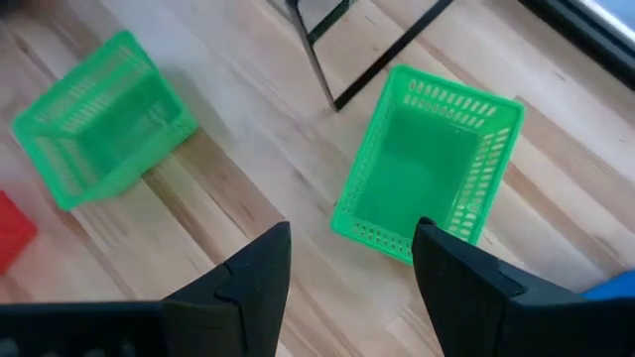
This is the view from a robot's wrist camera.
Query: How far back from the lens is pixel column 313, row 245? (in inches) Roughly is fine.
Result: 13 inches
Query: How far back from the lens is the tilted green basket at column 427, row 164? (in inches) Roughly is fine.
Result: 13 inches
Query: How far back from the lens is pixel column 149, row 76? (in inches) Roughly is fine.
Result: 14 inches
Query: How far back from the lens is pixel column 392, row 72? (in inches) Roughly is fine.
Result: 11 inches
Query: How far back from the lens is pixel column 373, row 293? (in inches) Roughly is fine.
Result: 12 inches
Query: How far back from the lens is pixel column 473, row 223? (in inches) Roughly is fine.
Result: 10 inches
